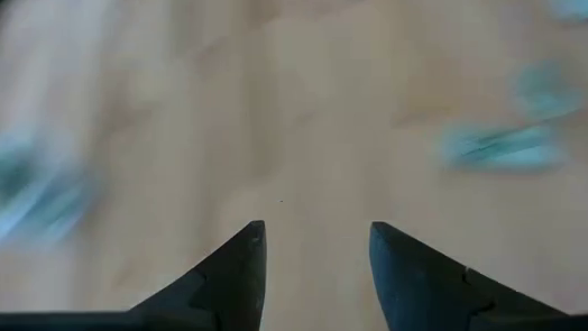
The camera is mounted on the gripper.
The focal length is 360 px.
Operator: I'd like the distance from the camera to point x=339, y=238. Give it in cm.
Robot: 22.6 cm.
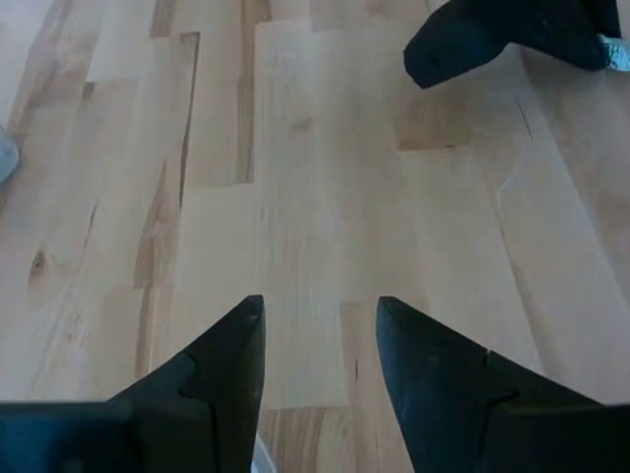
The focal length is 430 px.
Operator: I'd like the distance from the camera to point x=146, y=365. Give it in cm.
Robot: 20.2 cm.
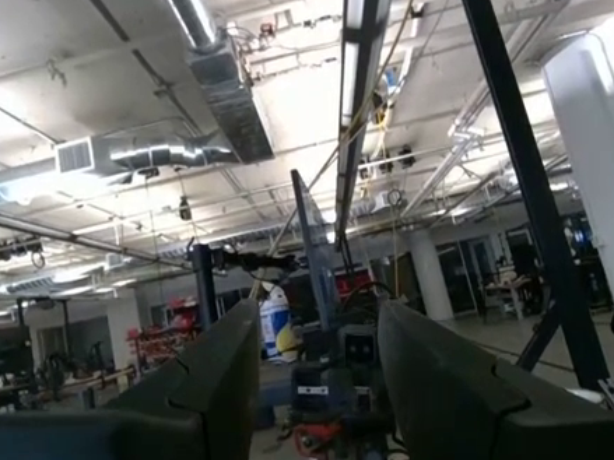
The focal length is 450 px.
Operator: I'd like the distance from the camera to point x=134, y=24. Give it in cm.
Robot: 248.9 cm.
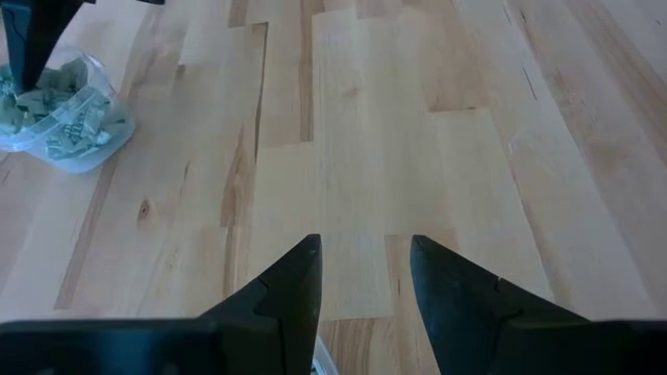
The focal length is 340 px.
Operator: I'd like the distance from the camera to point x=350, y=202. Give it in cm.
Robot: 22.6 cm.
